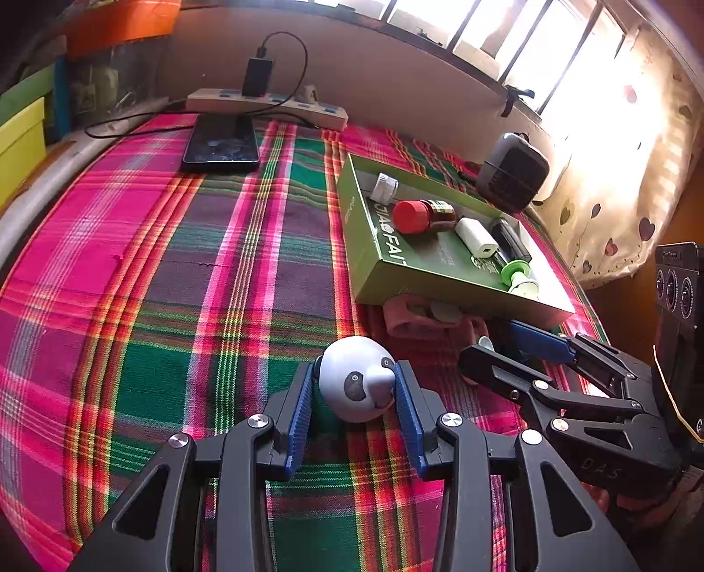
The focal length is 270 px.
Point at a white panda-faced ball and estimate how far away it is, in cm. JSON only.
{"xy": [357, 379], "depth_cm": 10.8}
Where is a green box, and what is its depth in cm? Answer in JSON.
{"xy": [374, 269], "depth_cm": 13.8}
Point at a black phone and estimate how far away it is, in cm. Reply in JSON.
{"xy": [221, 143], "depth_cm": 21.7}
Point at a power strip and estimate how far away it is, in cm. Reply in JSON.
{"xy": [264, 104], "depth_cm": 30.3}
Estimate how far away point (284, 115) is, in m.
0.32
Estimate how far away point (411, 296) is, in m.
0.16
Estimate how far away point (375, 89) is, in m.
0.40
